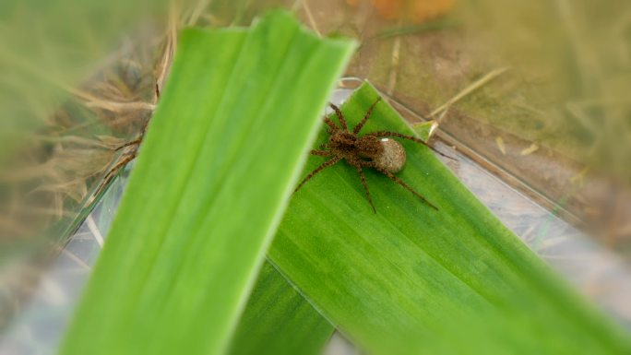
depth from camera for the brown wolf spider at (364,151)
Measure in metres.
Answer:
0.091 meters
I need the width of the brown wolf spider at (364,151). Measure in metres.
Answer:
0.017 meters
